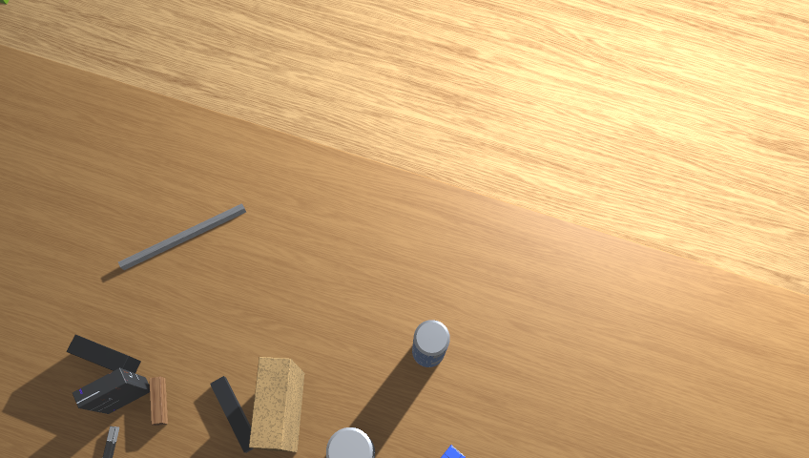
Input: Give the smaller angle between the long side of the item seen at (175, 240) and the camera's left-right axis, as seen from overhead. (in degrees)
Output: 28
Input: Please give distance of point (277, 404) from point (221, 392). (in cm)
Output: 18.6
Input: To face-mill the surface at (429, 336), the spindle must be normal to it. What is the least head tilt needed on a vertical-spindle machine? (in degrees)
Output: 0
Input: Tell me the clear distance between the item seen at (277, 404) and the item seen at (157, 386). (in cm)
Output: 16.2
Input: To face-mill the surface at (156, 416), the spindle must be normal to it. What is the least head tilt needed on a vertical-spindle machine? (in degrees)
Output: 1
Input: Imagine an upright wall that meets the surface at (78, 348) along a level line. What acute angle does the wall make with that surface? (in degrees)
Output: 90
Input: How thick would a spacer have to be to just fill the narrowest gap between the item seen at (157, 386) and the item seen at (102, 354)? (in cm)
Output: 3.3
